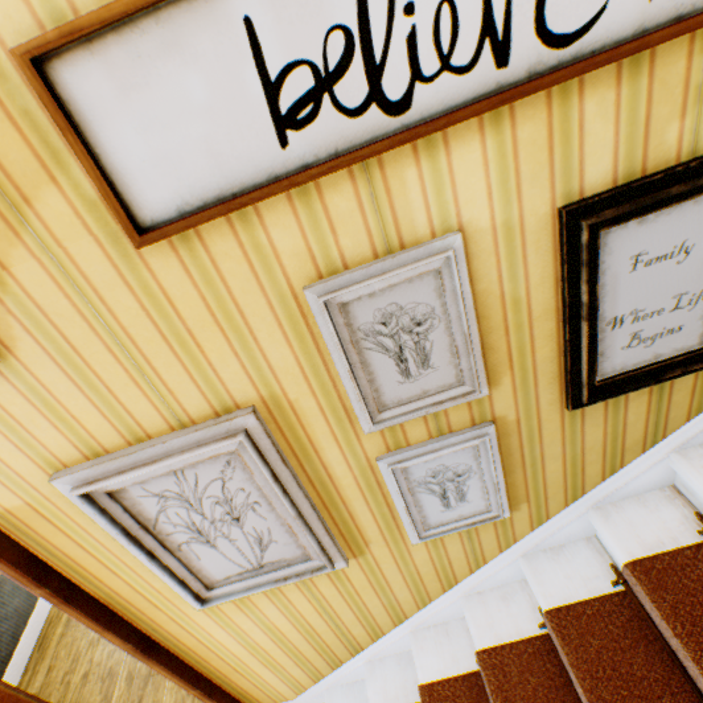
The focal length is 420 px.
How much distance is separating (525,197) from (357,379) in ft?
2.28

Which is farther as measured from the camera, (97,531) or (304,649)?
(304,649)

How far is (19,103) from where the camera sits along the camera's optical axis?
2.80 feet

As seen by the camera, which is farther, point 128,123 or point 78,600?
point 78,600

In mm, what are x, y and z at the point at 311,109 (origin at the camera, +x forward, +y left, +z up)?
(916, 90, 526)

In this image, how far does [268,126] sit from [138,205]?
36cm

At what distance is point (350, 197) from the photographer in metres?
1.06

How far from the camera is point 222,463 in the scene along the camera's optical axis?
4.84ft

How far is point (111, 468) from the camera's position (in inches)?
54.9

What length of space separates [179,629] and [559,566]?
74.2 inches

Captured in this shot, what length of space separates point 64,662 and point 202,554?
10.6 ft

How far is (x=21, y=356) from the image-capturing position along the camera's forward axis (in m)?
1.16

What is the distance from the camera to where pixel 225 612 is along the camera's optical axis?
2059mm

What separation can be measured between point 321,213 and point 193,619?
2.07 metres

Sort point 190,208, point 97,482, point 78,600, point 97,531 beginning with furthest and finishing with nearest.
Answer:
point 78,600, point 97,531, point 97,482, point 190,208

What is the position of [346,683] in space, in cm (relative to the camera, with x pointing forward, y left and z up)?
(269, 4, -211)

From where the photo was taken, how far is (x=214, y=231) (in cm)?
106

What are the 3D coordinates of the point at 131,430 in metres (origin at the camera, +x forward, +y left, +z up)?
(1.36, 0.73, -0.26)

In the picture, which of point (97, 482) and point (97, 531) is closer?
point (97, 482)

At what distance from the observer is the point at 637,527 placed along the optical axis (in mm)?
1833

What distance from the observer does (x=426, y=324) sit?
1284mm

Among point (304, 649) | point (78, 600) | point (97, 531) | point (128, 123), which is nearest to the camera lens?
point (128, 123)

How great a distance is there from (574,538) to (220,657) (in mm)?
1981
